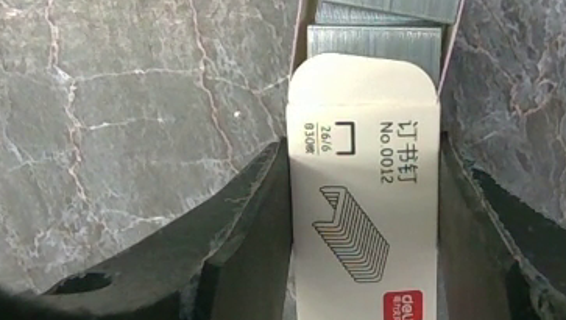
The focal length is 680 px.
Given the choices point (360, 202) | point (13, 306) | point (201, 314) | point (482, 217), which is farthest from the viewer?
point (360, 202)

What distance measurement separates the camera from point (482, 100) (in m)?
0.144

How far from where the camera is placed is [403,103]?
12.9 centimetres

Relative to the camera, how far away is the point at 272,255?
0.111 meters

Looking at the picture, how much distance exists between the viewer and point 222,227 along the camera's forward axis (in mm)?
97

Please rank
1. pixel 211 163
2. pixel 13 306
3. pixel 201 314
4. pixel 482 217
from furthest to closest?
pixel 211 163 → pixel 482 217 → pixel 201 314 → pixel 13 306

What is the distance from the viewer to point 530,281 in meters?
0.072

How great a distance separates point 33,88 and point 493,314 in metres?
0.118

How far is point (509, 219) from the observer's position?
95mm

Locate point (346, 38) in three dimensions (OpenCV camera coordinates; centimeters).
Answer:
(1.3, -2.4, 12.9)

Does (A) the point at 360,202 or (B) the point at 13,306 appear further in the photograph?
(A) the point at 360,202

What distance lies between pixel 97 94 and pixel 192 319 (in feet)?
0.329

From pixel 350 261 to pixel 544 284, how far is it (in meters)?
0.074

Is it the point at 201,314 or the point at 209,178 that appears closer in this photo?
the point at 201,314

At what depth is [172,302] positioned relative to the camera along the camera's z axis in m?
0.066

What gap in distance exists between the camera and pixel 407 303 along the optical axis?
0.145m

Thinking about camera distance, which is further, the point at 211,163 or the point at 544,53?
the point at 211,163

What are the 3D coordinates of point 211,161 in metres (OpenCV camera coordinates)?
(-0.016, 0.000, 0.159)

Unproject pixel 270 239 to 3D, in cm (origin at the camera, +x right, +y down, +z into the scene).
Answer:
(-0.2, 1.2, 10.9)

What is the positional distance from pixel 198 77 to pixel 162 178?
2.6 cm

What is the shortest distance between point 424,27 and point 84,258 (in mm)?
100

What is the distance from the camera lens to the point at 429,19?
12.6 centimetres

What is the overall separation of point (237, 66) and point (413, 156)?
4.4cm
